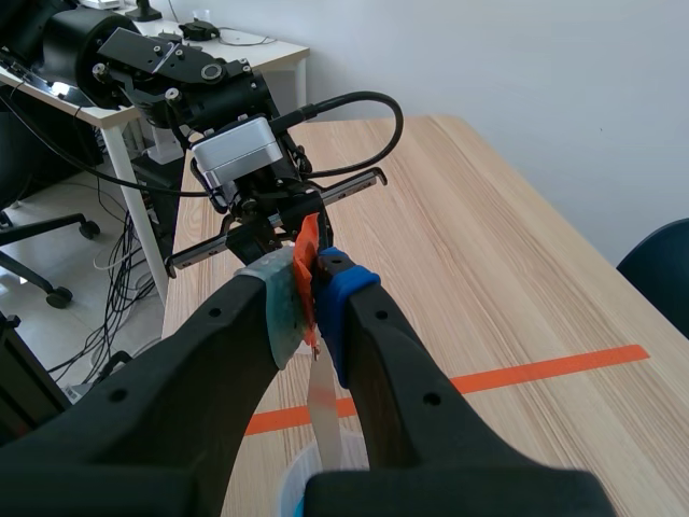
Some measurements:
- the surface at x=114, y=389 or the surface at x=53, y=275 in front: the surface at x=114, y=389
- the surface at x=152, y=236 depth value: 1.1 meters
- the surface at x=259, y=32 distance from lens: 1.4 meters
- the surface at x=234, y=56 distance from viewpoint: 1.2 meters
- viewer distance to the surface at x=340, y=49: 1.3 meters
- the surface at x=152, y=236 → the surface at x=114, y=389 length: 1.2 meters
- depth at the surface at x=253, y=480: 0.4 meters
